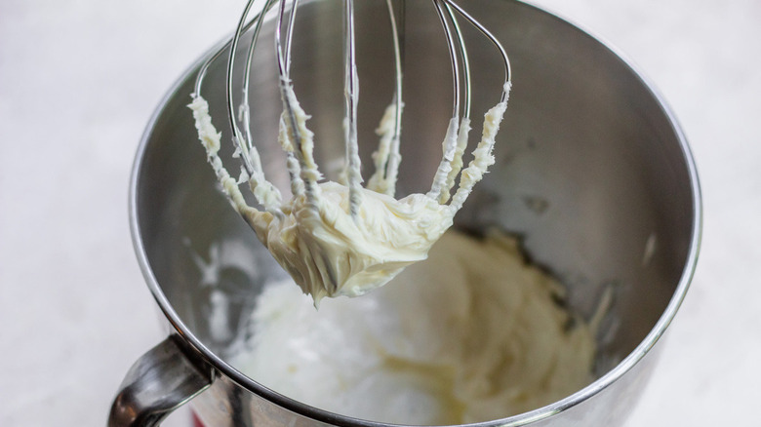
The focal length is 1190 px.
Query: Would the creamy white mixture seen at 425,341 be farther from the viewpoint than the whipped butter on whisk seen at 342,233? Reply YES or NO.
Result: YES
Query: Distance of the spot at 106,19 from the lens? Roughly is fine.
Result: 60 centimetres
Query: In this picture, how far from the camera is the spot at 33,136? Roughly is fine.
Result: 56 centimetres
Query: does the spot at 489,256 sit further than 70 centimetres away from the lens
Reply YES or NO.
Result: NO
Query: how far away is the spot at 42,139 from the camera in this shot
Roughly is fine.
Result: 56 centimetres
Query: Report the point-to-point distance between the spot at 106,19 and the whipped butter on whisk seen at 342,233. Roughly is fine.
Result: 27 centimetres
